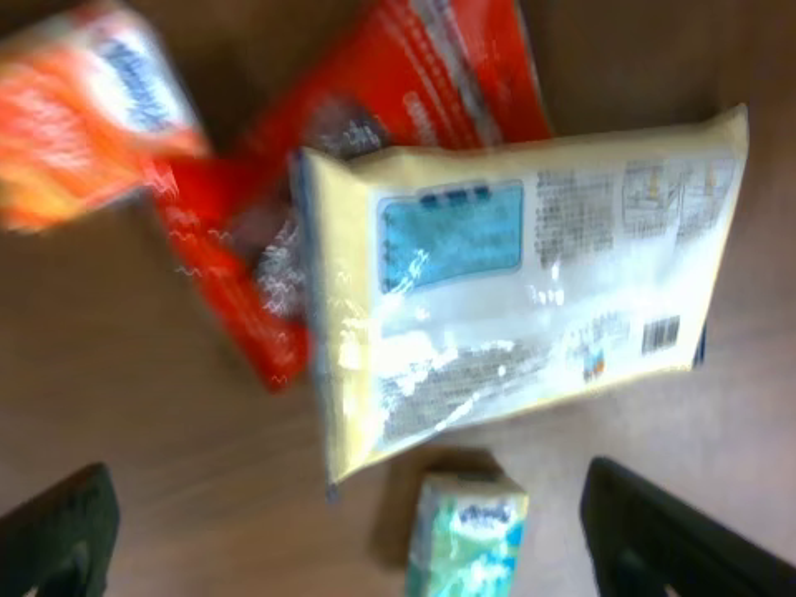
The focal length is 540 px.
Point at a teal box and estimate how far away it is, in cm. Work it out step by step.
Position in the image: (471, 519)
Endpoints: (413, 531), (519, 543)
Apparent span = √((519 − 413)² + (543 − 531)²) = 107 px
Physical span ≈ 5.6 cm
Depth = focal length × physical span / apparent span = 540 × 5.6 / 107 = 28.3 cm
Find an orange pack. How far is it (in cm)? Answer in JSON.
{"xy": [50, 110], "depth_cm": 18.5}
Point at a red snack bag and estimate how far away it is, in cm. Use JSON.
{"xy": [423, 82], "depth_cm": 20.2}
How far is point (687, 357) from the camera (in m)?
0.28
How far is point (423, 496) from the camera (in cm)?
27.9
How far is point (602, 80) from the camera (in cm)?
25.3
